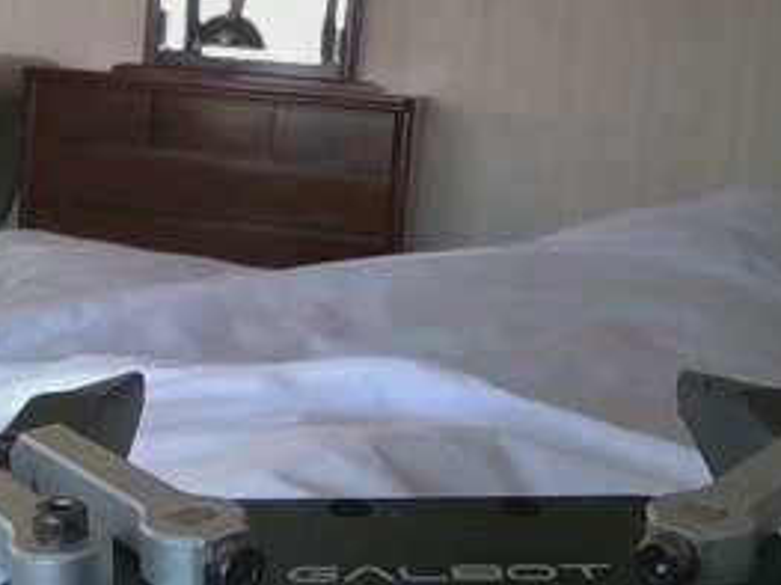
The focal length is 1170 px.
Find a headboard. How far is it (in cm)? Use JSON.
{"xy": [203, 164], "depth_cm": 337.9}
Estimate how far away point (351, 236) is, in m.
3.339
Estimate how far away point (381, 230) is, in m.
3.327
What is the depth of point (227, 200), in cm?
337.5
